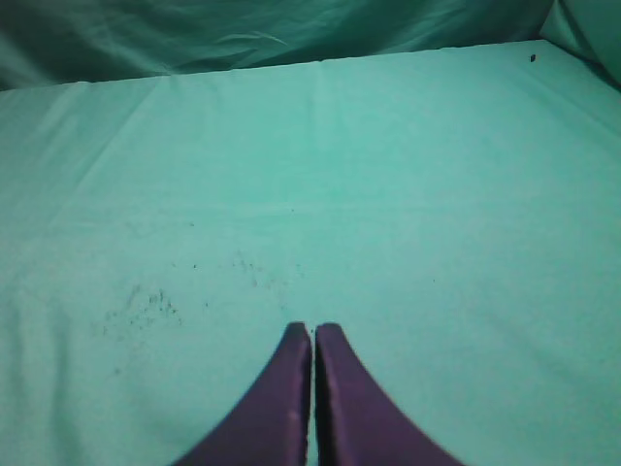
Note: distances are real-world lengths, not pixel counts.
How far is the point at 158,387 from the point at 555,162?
332 mm

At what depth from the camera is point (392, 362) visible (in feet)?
0.853

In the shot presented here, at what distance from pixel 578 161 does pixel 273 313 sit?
0.881ft

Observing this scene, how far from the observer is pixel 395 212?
0.362m

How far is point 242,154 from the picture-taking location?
18.27 inches

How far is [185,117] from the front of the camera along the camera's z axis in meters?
0.550

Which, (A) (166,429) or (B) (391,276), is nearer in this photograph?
(A) (166,429)

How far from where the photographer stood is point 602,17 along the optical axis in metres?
0.475

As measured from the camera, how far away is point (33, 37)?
68.3 cm

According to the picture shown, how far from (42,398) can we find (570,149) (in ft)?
1.363

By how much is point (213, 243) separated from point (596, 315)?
254 millimetres

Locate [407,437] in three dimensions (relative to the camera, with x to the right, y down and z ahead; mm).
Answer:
(14, 32, 70)

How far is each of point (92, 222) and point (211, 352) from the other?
0.639ft

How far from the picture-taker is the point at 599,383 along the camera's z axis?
0.770ft

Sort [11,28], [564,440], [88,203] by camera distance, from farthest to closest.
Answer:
[11,28] > [88,203] > [564,440]

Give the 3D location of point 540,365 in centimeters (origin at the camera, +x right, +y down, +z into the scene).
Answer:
(11.7, 7.7, 24.7)

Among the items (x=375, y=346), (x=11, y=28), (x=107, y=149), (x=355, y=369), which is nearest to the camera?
(x=355, y=369)

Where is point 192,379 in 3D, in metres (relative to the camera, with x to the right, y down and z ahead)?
(-0.068, 0.092, 0.269)

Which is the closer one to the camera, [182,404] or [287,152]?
[182,404]

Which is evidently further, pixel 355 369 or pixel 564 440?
pixel 564 440

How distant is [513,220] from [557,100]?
0.192 m

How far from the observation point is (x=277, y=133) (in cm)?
48.9

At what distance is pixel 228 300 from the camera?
31.4 cm
